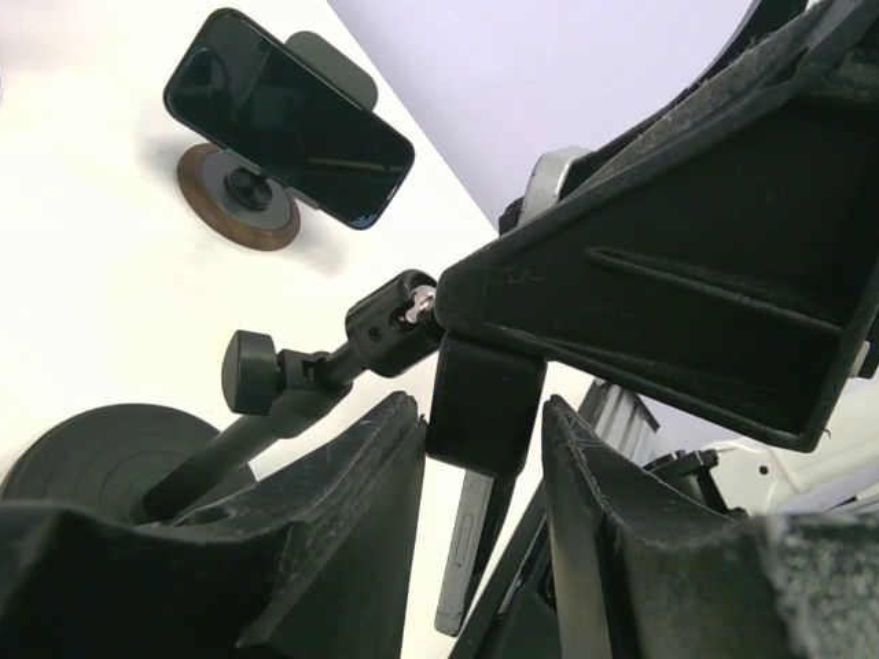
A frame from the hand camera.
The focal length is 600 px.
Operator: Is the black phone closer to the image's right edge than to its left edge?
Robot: no
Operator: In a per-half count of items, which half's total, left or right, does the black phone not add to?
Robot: right
